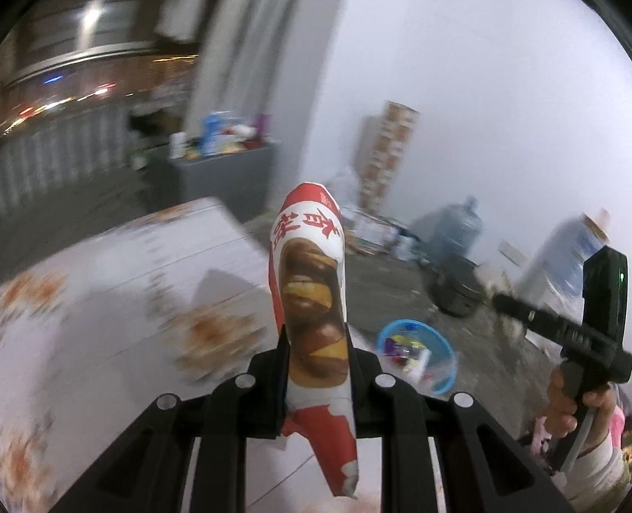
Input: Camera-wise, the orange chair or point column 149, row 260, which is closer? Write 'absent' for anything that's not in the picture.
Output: absent
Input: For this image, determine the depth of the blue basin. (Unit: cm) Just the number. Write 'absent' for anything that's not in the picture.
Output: 70.2
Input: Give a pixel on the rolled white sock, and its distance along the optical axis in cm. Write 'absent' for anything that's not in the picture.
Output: absent
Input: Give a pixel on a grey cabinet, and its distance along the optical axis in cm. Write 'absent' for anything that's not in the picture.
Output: column 223, row 177, 101.9 centimetres
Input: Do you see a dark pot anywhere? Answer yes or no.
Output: Yes
